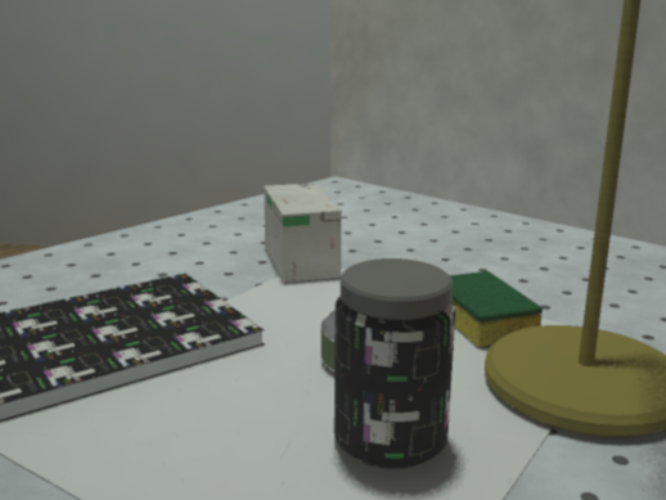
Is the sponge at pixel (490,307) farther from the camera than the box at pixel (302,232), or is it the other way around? box
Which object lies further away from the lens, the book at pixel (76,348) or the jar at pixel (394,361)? book
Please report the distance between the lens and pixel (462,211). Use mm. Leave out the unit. 1034
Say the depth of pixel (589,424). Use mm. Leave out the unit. 487
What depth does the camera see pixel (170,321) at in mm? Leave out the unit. 635
